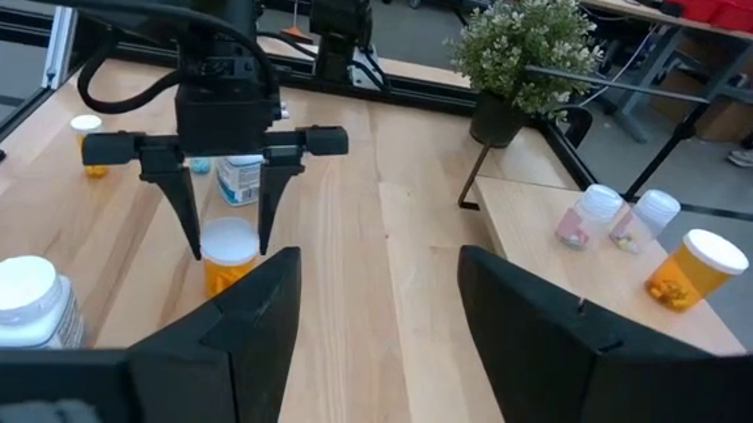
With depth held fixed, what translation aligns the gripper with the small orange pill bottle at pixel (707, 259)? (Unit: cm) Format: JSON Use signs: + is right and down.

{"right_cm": 29.3, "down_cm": 12.0}

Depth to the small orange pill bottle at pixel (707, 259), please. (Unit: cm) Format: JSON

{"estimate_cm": 34.4}

